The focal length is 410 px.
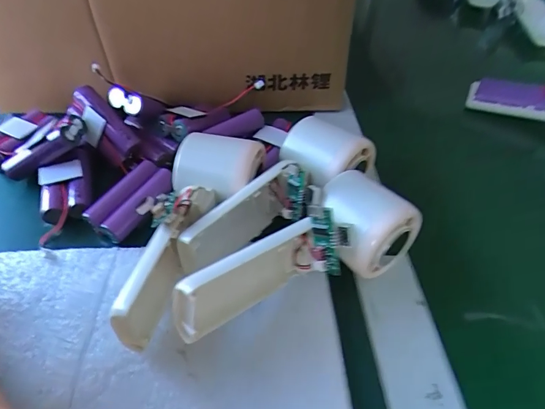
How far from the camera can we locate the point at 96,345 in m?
0.236

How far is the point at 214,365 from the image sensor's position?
23.1 cm

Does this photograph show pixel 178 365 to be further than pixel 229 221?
No

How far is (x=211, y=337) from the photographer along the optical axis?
0.785 feet

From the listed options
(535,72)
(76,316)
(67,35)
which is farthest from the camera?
(535,72)

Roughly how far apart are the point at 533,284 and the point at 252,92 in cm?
40.5

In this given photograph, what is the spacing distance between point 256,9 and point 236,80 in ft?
0.724

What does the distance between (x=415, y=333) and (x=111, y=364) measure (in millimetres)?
181

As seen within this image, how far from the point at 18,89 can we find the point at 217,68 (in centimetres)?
20.6

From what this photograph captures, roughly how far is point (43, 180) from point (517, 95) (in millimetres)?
448

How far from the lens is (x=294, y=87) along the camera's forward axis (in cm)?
38.6

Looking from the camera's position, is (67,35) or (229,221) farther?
(67,35)

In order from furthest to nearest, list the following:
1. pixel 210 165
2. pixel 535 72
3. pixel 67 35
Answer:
pixel 535 72
pixel 67 35
pixel 210 165

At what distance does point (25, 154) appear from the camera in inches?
12.62

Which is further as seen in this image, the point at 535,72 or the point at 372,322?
the point at 535,72

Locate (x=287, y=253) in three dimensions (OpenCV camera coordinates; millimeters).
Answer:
(9, 29, 247)

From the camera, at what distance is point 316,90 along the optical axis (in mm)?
394

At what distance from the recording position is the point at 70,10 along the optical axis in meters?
0.322

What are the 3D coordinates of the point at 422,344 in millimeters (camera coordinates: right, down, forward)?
(92, 86, 251)

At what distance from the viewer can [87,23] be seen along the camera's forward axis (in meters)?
0.330

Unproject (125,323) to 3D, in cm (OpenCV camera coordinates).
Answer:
(-7.5, 6.1, 20.8)

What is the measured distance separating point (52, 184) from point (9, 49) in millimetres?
132

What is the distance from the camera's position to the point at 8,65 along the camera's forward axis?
0.358m
